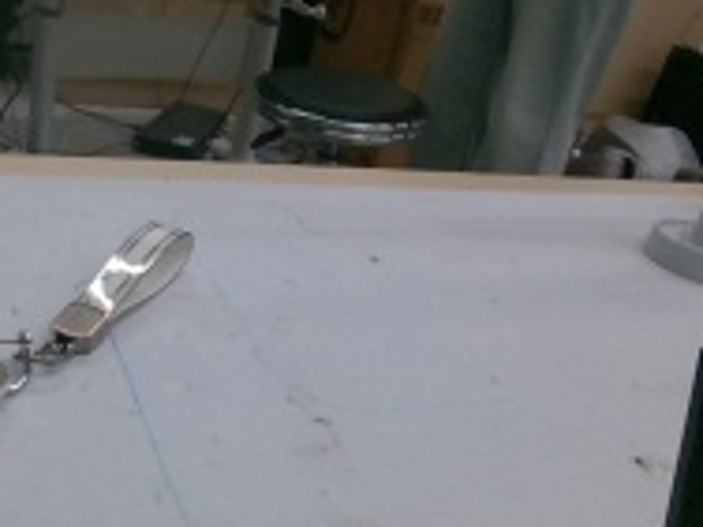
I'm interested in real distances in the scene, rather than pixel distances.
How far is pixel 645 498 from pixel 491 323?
0.111 metres

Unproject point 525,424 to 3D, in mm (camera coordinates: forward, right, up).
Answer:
(304, 61, -58)

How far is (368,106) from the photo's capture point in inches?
56.50

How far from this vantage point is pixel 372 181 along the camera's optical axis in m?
0.546

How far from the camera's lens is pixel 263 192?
452mm

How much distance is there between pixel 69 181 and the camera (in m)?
0.405

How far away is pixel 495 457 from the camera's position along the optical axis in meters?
0.280

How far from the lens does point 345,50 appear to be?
2527 mm

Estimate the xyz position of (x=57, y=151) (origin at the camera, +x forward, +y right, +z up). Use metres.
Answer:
(2.093, -0.781, 0.304)

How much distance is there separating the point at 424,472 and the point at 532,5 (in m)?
1.470

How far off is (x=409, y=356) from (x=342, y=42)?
2.311 meters

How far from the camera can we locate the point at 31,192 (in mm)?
382

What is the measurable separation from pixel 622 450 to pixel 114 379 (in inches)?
7.14

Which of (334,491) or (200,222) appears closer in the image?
(334,491)

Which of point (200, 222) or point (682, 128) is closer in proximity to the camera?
point (200, 222)

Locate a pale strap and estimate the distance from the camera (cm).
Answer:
[129, 282], 29.9 cm

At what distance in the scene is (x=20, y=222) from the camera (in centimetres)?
35.1

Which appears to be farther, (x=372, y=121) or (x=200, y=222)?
(x=372, y=121)
